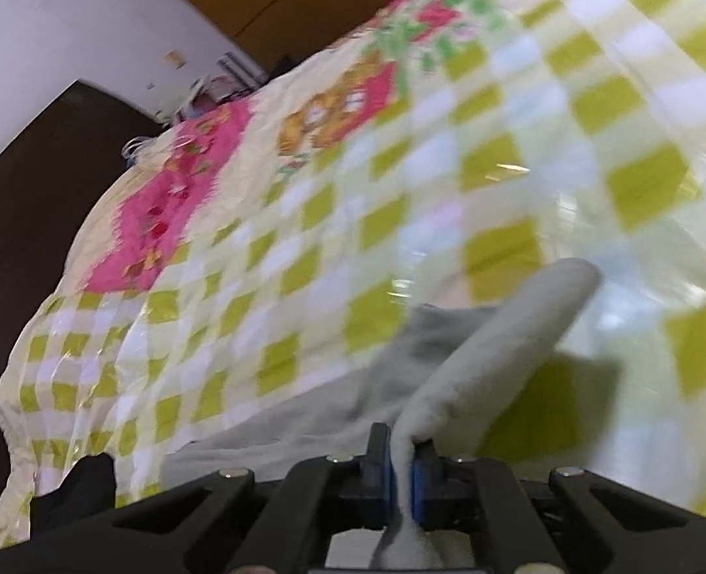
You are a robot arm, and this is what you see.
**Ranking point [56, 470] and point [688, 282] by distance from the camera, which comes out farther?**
Point [56, 470].

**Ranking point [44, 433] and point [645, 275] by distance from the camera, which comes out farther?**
Point [44, 433].

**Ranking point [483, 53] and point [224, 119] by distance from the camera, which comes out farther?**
Point [224, 119].

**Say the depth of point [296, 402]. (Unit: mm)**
358 mm.

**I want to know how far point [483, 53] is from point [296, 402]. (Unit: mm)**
427 mm.

